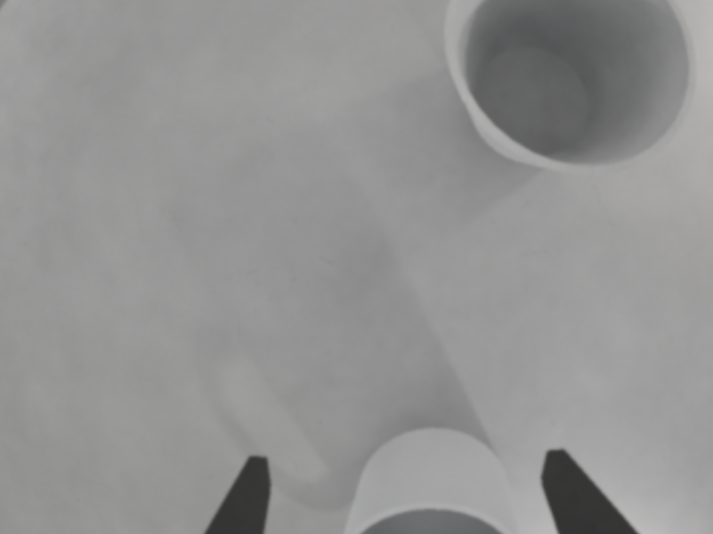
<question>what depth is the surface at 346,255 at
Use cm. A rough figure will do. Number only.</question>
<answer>26</answer>
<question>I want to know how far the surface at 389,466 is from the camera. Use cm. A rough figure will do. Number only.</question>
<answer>23</answer>
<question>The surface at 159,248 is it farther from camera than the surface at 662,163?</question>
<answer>yes</answer>
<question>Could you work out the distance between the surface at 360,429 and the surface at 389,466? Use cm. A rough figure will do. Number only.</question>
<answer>4</answer>
